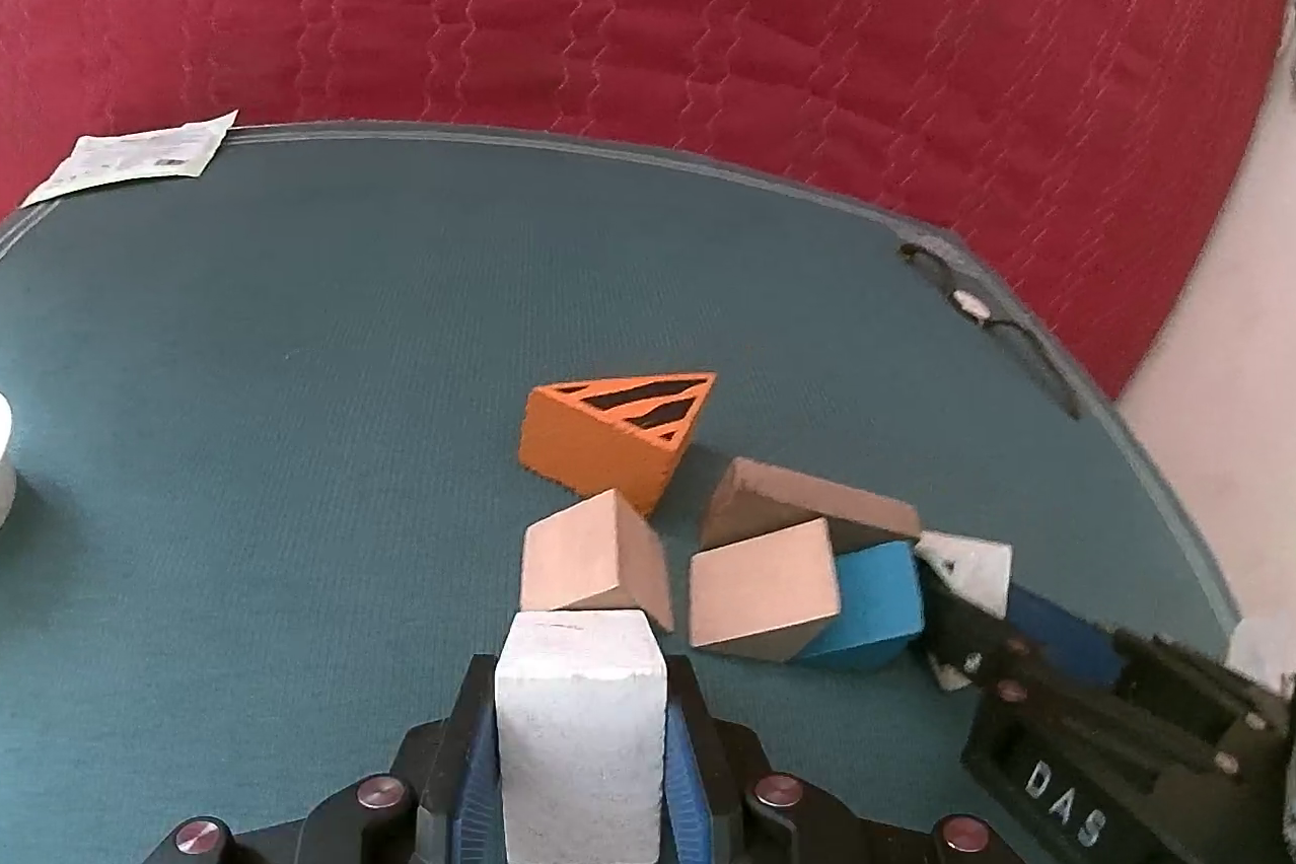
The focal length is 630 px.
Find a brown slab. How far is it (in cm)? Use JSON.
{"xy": [807, 503], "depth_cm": 15.9}
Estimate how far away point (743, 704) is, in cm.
14.8
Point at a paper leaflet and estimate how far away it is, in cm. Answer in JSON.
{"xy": [133, 153], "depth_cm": 29.1}
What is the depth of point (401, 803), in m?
0.080
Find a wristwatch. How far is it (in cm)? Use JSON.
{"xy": [980, 305], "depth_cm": 35.8}
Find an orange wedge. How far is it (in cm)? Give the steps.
Position in the image: (615, 437)
Edges: (529, 394), (687, 448)
Apparent size = √((687 − 529)² + (448 − 394)²) = 167 px
True size ≈ 4.4 cm
Distance from the camera = focal length × true size ÷ apparent size = 630 × 4.4 ÷ 167 = 16.6 cm
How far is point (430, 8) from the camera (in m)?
0.332
